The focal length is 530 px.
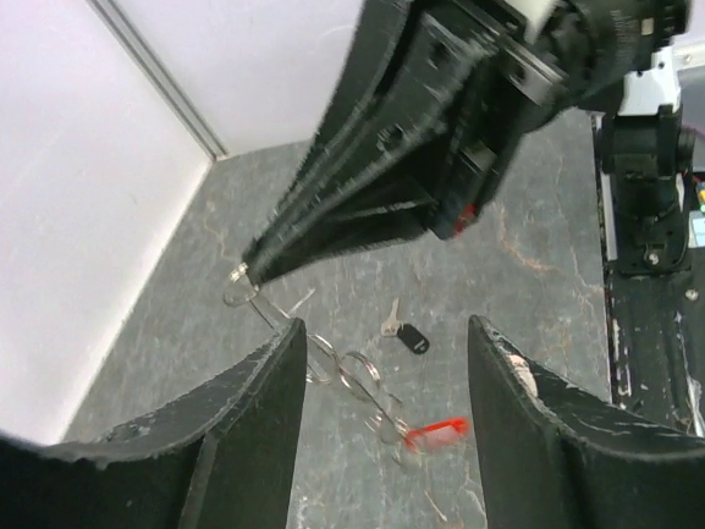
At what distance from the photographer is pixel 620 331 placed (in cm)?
51.1

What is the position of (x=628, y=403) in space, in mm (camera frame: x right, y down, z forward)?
(254, 128, 466)

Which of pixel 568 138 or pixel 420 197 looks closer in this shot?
pixel 420 197

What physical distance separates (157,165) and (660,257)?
0.825 m

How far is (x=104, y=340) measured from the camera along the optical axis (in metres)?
0.838

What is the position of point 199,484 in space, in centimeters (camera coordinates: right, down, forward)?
(-1.8, 2.7, 6.5)

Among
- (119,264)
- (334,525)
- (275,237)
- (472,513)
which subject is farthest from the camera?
(119,264)

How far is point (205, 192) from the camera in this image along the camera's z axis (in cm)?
100.4

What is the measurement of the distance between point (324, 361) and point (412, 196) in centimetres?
45.4

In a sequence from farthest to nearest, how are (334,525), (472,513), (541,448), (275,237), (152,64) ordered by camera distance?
(152,64), (334,525), (472,513), (275,237), (541,448)

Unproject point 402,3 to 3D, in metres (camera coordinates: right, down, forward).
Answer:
(0.016, -0.083, 0.165)

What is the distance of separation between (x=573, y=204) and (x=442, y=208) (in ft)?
1.573

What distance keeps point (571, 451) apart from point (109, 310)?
899mm

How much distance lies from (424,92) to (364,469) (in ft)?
1.484

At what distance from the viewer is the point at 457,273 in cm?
64.3

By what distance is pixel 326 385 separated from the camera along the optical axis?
62.0cm

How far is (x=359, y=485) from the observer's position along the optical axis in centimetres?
52.9

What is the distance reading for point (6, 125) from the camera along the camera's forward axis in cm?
75.1

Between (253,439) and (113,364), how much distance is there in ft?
2.614

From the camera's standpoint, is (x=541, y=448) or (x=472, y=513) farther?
(x=472, y=513)

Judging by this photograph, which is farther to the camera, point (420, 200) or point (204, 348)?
point (204, 348)

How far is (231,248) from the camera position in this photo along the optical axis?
2.833 ft

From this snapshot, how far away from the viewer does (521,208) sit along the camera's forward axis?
0.665 meters
